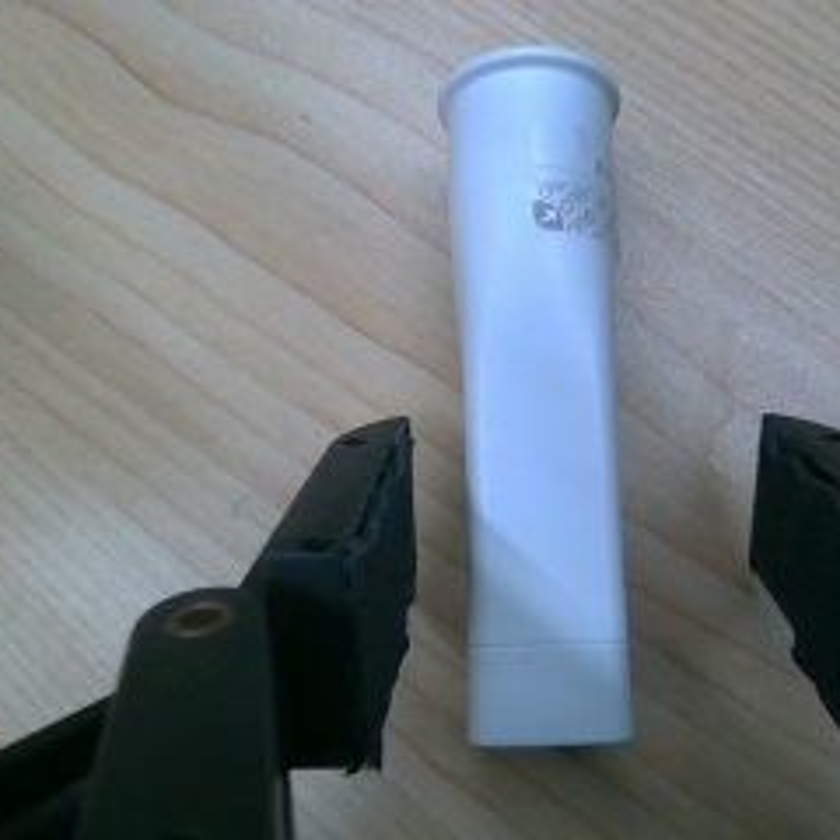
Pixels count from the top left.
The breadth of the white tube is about 1.9 centimeters.
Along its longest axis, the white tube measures 8.7 centimeters.
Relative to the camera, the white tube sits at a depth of 9.5 centimeters.
